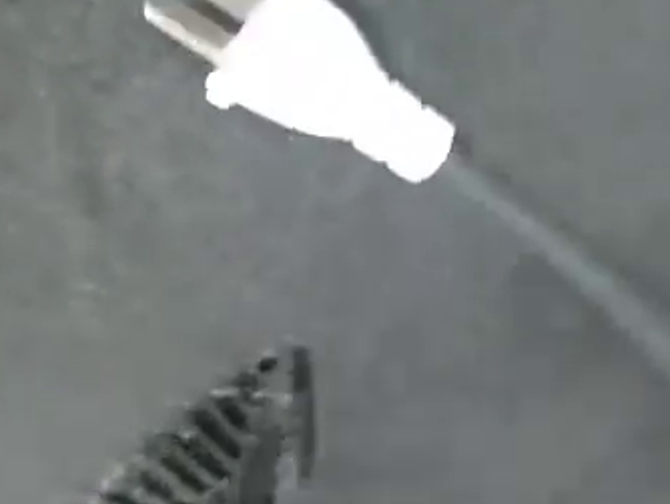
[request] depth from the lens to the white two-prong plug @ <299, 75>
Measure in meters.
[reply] 0.155 metres
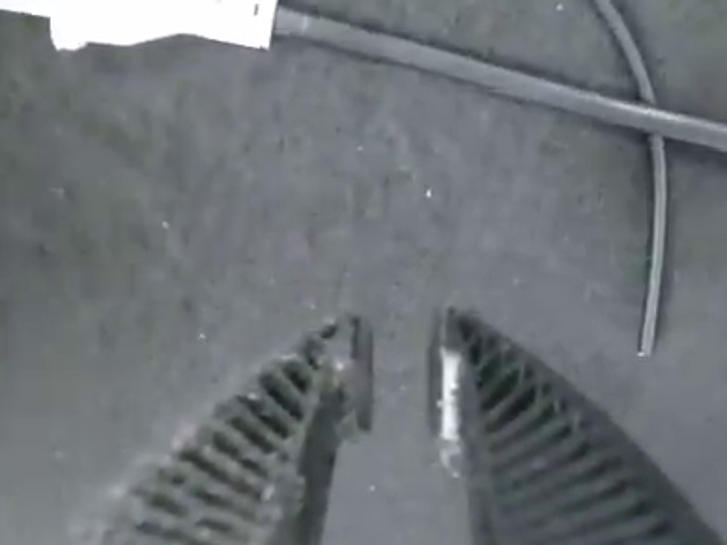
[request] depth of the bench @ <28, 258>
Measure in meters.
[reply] 0.191 metres
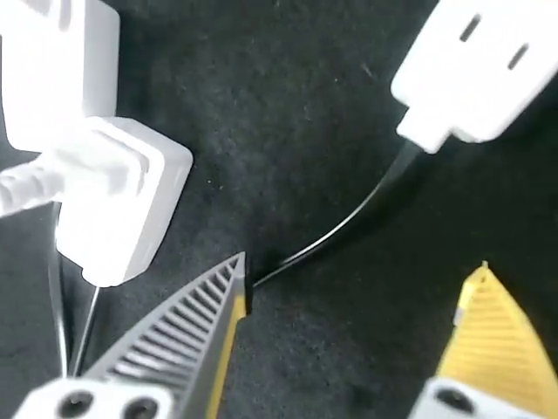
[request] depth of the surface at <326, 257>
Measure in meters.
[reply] 0.122 metres
